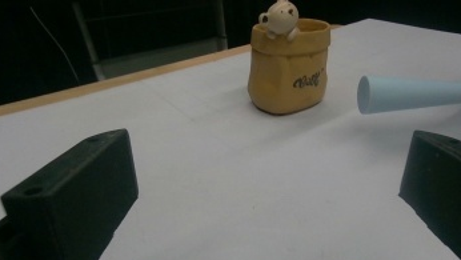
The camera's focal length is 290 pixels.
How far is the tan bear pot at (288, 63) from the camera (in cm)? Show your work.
Physical size ≈ 7.4 cm
Opposite edges: (250, 64), (325, 68)
Size in the image = √((325 − 250)² + (68 − 64)²) = 75 px
Depth = focal length × physical size ÷ size in the image = 290 × 7.4 ÷ 75 = 28.6 cm
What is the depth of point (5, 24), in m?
1.159
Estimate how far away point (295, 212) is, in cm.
18.7
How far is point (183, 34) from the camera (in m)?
1.700
